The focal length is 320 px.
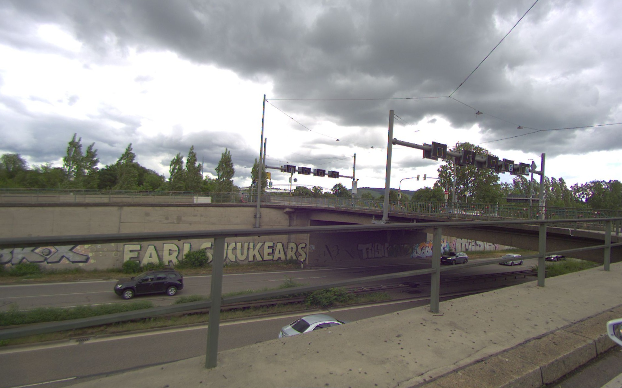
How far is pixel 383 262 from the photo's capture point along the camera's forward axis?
40922mm

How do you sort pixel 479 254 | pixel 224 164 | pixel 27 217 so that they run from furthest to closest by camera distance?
pixel 479 254 → pixel 224 164 → pixel 27 217

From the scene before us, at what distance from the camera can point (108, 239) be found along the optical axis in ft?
93.3

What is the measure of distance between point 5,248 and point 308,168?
4133 centimetres

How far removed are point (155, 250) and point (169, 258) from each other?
58.6 inches

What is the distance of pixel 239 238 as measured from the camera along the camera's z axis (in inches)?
1355

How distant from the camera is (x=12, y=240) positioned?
25.2 meters

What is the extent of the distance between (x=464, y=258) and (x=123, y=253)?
42798mm

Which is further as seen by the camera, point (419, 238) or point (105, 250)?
point (419, 238)

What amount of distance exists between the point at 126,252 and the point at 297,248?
57.5 feet

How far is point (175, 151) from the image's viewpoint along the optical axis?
4223 centimetres

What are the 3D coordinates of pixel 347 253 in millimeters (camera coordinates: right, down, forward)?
(4453, 7222, 41684)

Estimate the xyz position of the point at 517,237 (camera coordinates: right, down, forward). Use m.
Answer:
(11.74, 2.28, 18.38)

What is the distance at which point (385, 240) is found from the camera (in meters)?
45.2

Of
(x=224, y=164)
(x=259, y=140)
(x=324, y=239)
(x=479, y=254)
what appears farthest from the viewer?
(x=479, y=254)

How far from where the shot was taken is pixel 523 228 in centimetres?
1774

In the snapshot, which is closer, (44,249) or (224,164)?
(44,249)

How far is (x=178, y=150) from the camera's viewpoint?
1678 inches

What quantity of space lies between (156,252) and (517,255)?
104 ft

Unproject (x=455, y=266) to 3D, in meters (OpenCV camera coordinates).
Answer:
(17.73, 8.50, 39.87)

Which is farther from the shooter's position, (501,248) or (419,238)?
(501,248)

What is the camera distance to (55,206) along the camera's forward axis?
26537mm

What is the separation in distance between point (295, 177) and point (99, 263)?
20.4 meters
